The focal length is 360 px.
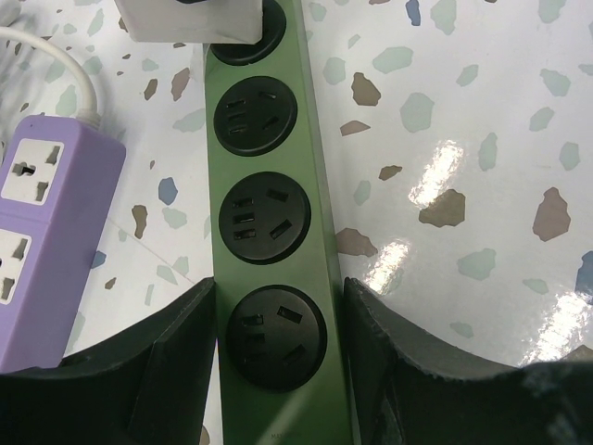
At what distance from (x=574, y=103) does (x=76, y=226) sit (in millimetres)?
236

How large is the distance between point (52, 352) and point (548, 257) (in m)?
0.232

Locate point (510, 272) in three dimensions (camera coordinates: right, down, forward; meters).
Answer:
(0.079, 0.018, 0.137)

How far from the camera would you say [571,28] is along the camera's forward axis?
150mm

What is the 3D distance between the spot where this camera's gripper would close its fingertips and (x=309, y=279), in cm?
2.3

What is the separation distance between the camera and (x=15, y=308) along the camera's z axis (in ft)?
0.548

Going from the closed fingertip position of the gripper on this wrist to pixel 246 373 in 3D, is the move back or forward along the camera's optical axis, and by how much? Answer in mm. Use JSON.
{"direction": "back", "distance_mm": 26}

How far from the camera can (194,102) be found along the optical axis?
0.662 ft

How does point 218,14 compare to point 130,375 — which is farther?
point 218,14

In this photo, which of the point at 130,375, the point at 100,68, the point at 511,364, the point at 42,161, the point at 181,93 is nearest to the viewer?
the point at 130,375

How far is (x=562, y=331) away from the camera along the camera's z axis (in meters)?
0.128

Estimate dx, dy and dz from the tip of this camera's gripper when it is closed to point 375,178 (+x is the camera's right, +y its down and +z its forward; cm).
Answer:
(4.1, -4.5, 1.3)

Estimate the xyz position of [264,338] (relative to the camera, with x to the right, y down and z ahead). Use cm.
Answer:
(-1.3, 3.9, 12.4)

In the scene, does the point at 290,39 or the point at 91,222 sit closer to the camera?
the point at 290,39

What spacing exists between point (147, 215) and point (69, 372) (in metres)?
0.146

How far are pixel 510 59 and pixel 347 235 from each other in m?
0.103

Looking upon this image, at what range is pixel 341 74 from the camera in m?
0.178

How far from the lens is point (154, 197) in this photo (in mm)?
195

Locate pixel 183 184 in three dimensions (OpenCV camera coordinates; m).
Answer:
(-0.063, -0.021, 0.191)

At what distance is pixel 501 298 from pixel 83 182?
0.202 m

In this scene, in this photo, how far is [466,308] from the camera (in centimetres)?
13.9

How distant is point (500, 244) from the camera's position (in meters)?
0.140

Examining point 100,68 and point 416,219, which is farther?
point 100,68

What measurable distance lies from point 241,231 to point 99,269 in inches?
4.22

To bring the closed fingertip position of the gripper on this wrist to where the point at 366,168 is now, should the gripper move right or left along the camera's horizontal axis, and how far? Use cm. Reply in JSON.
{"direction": "right", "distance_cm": 3.7}

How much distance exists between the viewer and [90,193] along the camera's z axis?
0.626 ft

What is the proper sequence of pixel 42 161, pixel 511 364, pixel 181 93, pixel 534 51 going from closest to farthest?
pixel 511 364, pixel 534 51, pixel 42 161, pixel 181 93
